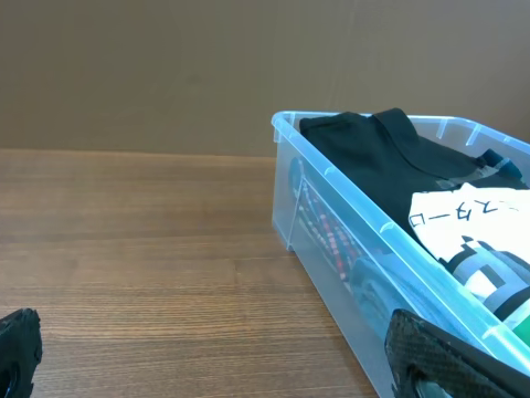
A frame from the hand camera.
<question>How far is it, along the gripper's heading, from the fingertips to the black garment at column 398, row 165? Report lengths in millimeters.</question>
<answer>283 millimeters from the fingertips.</answer>
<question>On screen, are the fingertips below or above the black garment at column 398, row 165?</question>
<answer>The fingertips appear below the black garment at column 398, row 165 in the photo.</answer>
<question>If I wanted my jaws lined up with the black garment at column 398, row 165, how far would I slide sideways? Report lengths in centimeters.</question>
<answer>Something like 19.0 centimeters to the right.</answer>
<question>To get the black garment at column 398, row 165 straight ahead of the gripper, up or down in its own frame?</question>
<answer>Go down.</answer>
